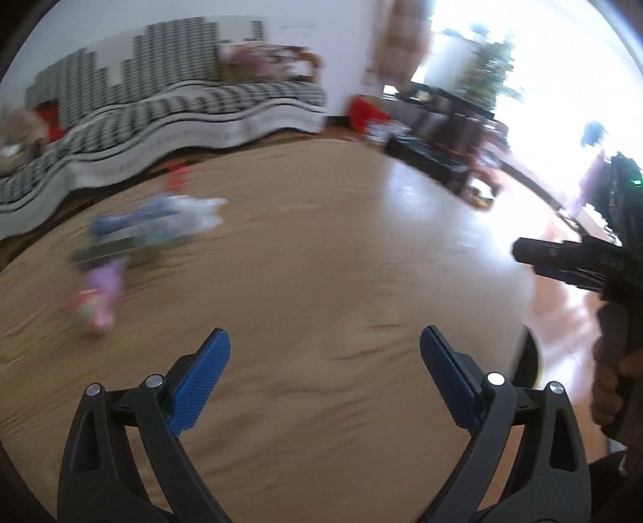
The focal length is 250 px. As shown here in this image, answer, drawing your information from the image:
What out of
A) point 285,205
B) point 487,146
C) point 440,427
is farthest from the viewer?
point 487,146

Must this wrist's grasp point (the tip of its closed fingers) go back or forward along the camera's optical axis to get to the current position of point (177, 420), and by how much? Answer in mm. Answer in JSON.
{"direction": "back", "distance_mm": 76}

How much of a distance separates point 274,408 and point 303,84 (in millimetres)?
1132

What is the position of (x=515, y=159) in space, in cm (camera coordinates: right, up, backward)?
(244.4, 129.4, -221.9)

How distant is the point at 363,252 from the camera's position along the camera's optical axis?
0.889 ft

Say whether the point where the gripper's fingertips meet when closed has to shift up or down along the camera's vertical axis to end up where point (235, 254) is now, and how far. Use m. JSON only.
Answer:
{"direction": "up", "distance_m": 0.041}

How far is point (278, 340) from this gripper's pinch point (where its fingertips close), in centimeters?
7.3

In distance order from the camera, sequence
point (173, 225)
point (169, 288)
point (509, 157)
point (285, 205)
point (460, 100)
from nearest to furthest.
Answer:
point (169, 288)
point (173, 225)
point (285, 205)
point (460, 100)
point (509, 157)

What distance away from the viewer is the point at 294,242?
0.874 feet

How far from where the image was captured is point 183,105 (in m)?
0.616

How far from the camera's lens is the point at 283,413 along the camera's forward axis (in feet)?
0.488

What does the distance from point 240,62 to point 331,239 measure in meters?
1.164

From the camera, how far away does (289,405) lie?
0.503ft

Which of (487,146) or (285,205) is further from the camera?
(487,146)

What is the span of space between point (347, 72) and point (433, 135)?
102.3 cm

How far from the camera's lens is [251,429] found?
0.447 feet

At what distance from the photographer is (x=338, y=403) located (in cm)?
15.9

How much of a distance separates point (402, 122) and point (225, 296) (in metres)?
2.567

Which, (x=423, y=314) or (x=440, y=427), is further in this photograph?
(x=423, y=314)

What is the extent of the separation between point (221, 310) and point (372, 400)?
0.144 metres

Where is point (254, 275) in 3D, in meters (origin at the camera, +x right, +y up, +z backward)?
(-0.064, -0.014, -0.228)

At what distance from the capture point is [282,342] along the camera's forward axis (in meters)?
0.187

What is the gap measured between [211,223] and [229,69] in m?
1.197

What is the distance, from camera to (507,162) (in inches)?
90.99

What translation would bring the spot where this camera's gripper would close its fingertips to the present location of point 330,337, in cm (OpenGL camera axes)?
(0.7, -2.8, -6.6)

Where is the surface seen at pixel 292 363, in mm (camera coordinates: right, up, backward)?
(-23, -78, -177)

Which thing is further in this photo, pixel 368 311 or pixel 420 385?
pixel 368 311
